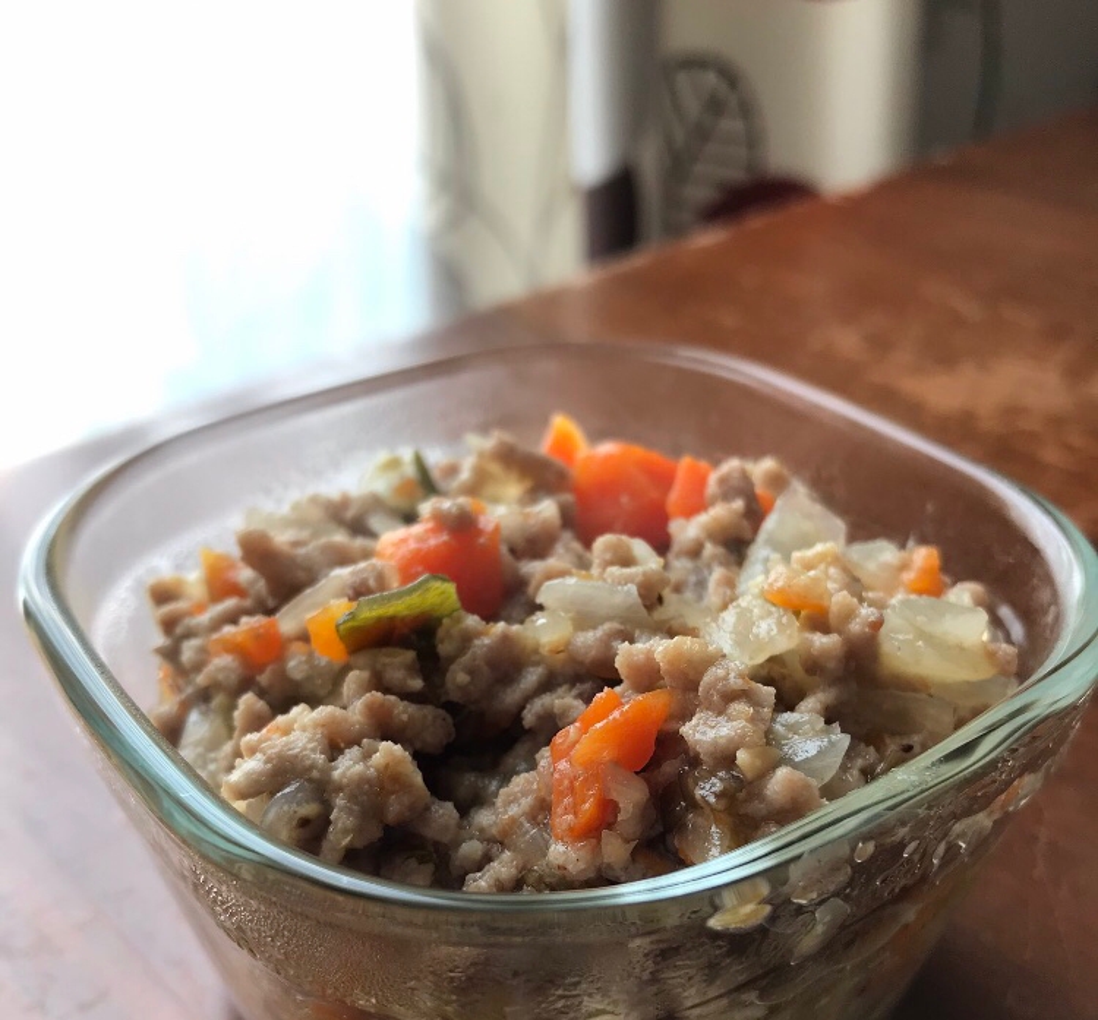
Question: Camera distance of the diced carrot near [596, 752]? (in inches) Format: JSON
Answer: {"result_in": 8.4}

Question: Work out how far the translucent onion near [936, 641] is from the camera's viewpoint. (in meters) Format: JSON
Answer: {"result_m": 0.231}

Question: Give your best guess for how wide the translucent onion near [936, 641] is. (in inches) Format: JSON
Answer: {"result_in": 0.5}

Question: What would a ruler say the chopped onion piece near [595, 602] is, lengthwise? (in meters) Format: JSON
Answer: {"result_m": 0.014}

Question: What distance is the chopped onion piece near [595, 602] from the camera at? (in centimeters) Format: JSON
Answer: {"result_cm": 23.9}

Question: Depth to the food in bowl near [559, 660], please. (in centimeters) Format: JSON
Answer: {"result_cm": 23.6}

